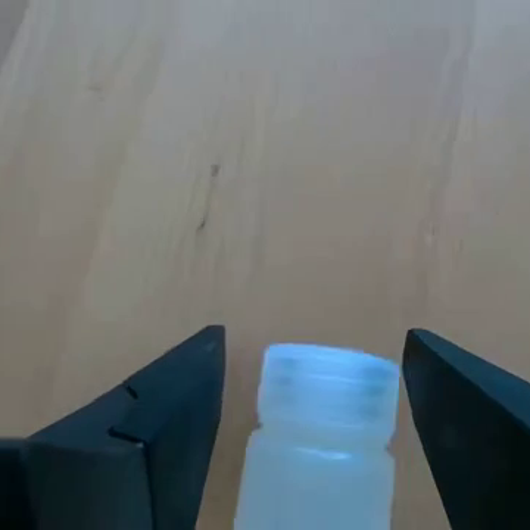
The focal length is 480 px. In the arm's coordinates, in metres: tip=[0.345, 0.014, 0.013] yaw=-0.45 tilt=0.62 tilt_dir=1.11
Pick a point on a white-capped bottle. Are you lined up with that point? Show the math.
White-capped bottle: at (326, 427)
Where the gripper would land if lowered straight down: (318, 352)
Offset right in the picture ≈ 0.001 m
Offset up in the picture ≈ -0.016 m
Picture right, in the arm's axes = (cos(yaw), sin(yaw)) = (cos(-0.45), sin(-0.45)) = (0.900, -0.435)
Picture up, in the arm's axes = (-sin(yaw), cos(yaw)) = (0.435, 0.900)
Move = offset right · picture right + offset up · picture up = 0.001 · (0.900, -0.435) + (-0.016) · (0.435, 0.900) = (-0.006, -0.015) m
Target = tip + move = (0.345, 0.014) + (-0.006, -0.015) = (0.339, -0.001) m
Length of the move = √((-0.006)² + (-0.015)²) = 0.016 m
Lined up (within 0.02 m)? 0.016 < 0.02, so yes
